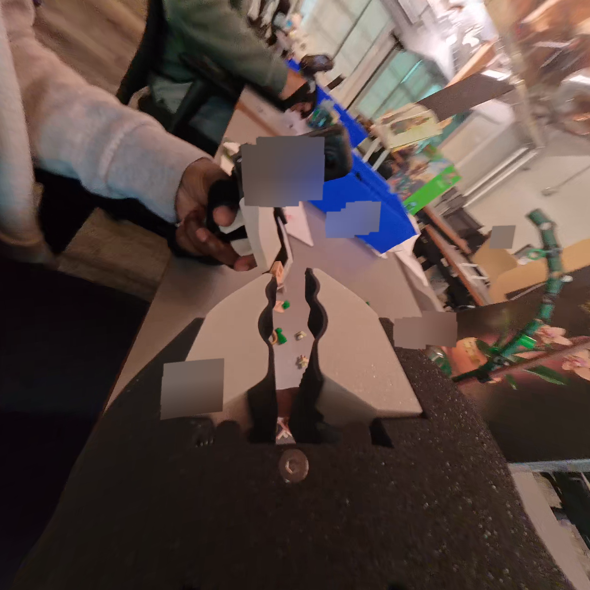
Query: closest to cam between pixel <469, 26> and pixel <393, 31>?
Result: pixel <469, 26>
Query: Camera-to-pixel <143, 335> range? [meters] Digits only.
Result: 0.184
Query: Tell me: pixel <164, 49> or pixel <120, 492>, which is nearer the camera?
Result: pixel <120, 492>
Query: Judging by depth only, is pixel <327, 374> nearer to the viewer than pixel <541, 103>? (yes/no)
Result: Yes
Query: How far do you reckon pixel <327, 374> is from pixel <143, 335>? [meters] Digits only.
Result: 0.166
Query: If you stretched a string from pixel <120, 492> straight to pixel <541, 103>, how long would it be? [meters] Digits only.
Result: 6.369
